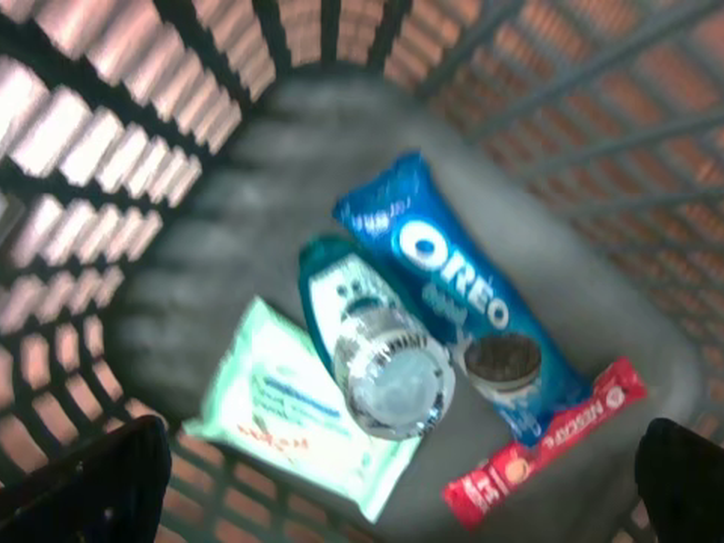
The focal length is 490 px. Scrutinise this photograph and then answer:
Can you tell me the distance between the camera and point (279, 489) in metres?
0.29

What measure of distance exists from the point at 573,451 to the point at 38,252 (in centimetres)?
32.8

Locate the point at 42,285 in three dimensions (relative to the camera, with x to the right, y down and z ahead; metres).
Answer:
(-0.126, 0.006, 0.203)

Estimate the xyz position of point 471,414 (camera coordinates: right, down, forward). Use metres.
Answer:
(0.073, 0.094, 0.318)

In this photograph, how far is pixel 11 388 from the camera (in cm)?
20.7

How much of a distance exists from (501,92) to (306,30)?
97mm

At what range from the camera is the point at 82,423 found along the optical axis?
237 millimetres

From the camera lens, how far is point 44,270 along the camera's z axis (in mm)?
197

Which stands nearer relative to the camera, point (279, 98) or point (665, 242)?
point (665, 242)

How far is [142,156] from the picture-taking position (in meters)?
0.20

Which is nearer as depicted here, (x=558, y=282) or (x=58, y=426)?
(x=58, y=426)

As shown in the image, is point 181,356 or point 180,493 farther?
point 181,356

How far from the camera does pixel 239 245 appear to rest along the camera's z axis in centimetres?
29.4

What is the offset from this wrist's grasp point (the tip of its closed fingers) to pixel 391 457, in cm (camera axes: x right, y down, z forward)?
(1.2, 8.0, 20.2)

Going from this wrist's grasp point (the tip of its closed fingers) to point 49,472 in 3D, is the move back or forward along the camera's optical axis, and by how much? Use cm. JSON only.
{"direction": "back", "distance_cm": 2.1}

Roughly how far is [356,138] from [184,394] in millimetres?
182

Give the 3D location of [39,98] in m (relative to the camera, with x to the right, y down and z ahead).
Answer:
(-0.085, -0.046, 0.136)

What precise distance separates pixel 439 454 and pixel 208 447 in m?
0.14

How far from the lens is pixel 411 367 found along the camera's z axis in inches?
5.27

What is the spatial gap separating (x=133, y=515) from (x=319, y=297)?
9.2 centimetres

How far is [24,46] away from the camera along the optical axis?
0.12 meters

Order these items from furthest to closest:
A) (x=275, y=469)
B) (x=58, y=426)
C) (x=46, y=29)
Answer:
(x=275, y=469), (x=58, y=426), (x=46, y=29)

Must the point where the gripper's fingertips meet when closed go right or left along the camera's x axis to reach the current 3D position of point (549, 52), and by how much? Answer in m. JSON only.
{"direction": "right", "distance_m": 0.060}

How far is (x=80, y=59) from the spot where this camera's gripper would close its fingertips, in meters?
0.13

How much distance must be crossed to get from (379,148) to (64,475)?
248mm

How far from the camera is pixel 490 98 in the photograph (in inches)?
8.86

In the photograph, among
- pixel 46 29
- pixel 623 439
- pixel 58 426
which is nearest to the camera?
pixel 46 29
